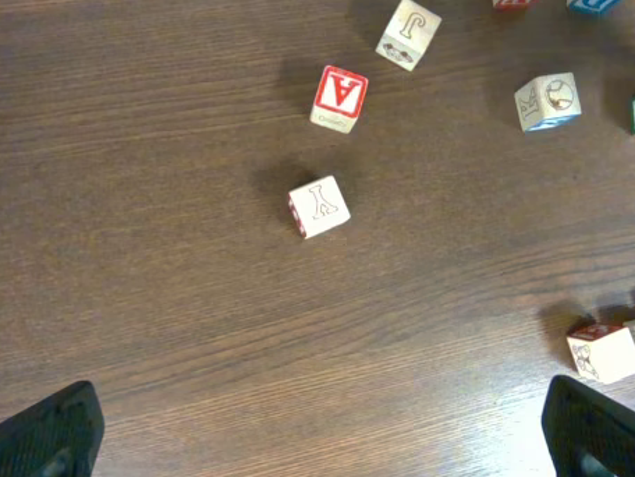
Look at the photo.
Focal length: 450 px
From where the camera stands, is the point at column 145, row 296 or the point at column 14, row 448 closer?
point at column 14, row 448
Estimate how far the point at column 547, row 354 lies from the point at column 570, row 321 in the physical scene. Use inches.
1.2
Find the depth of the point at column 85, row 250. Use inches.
11.8
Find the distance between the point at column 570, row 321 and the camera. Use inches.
13.0
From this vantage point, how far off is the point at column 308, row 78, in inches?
12.8
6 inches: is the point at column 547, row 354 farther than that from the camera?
yes
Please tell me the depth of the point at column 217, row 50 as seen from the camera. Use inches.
12.6
